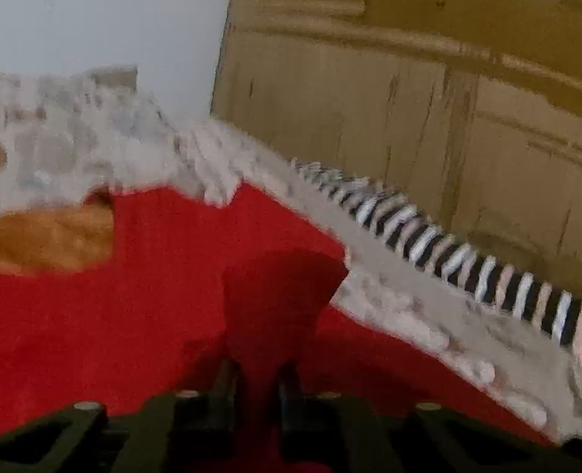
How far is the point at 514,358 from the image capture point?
0.307 m

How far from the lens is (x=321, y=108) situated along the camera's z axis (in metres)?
1.173

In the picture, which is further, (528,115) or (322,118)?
(322,118)

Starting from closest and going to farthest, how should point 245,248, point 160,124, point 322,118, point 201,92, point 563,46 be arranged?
point 245,248 → point 160,124 → point 563,46 → point 322,118 → point 201,92

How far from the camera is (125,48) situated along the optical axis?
1.307 meters

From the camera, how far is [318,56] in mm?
1166

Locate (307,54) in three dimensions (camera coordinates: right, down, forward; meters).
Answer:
(0.051, -0.498, 1.195)

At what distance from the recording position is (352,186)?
0.762m

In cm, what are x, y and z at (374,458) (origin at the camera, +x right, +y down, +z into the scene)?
(1.5, 3.9, 7.4)

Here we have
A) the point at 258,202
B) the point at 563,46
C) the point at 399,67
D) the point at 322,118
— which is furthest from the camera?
the point at 322,118

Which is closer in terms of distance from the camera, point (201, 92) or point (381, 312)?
point (381, 312)

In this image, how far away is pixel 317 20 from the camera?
1.152 metres

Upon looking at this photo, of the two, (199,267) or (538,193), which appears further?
(538,193)

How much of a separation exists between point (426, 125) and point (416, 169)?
98 mm

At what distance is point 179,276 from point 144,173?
0.228m

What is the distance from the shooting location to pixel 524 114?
0.772 meters

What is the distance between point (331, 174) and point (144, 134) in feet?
1.199

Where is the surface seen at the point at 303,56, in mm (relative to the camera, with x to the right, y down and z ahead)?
(39, -497, 1207)

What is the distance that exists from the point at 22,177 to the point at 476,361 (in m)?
0.412

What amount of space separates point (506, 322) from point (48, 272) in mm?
376

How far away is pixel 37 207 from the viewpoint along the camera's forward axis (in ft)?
1.112

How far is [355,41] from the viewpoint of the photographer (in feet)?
3.492

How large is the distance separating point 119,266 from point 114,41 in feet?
4.079
